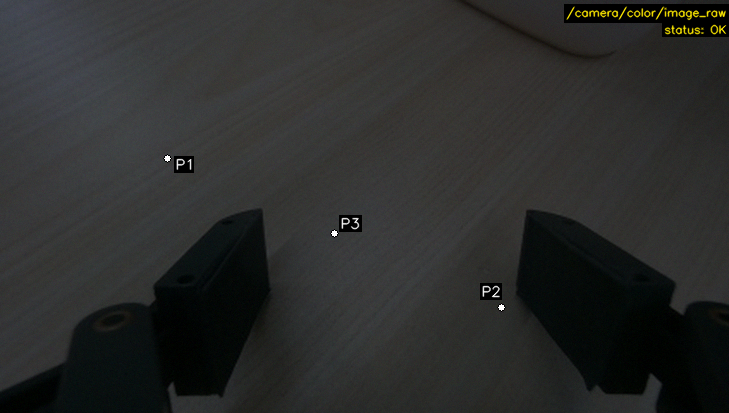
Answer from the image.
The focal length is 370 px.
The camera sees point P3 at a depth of 5 inches.
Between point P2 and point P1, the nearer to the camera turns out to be point P2.
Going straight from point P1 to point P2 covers 5 inches.
